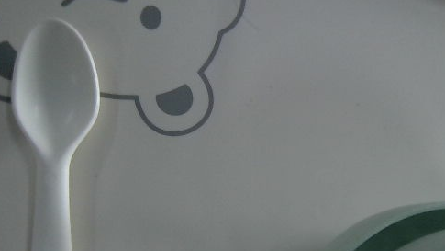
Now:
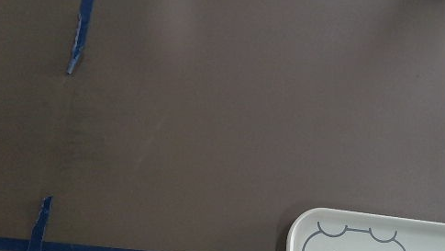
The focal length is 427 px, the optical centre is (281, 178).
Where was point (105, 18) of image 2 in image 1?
out of view
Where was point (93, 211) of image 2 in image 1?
out of view
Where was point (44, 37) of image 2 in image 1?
out of view
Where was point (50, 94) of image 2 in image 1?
out of view
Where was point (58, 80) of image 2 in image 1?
out of view
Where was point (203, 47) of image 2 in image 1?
out of view
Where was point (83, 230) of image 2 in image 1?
out of view
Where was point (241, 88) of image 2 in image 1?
out of view
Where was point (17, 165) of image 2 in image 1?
out of view
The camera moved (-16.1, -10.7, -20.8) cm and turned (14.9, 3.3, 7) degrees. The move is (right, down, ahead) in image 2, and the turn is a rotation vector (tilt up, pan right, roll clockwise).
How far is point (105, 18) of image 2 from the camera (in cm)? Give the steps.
In image 1: out of view, so can't triangulate
Estimated depth ~ 37.8 cm
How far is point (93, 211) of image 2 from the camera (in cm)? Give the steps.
In image 1: out of view, so can't triangulate
Estimated depth ~ 34.3 cm
